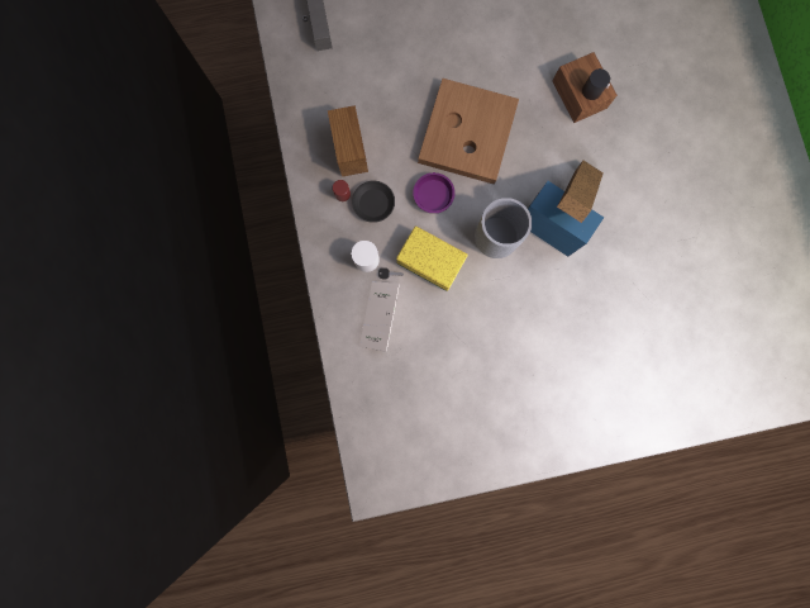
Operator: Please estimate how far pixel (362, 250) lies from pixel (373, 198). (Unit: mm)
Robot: 115
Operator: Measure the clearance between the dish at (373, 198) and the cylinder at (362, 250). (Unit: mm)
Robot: 42
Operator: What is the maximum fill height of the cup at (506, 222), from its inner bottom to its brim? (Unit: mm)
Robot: 91
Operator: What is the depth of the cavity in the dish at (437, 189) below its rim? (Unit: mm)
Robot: 14
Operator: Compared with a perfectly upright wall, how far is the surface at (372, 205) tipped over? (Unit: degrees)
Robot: 90
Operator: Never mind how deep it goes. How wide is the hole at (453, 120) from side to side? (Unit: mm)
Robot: 30
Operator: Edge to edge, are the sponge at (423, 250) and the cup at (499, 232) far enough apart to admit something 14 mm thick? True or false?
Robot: true
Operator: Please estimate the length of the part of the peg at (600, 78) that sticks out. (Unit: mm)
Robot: 41
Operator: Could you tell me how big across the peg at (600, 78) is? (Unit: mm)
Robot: 33
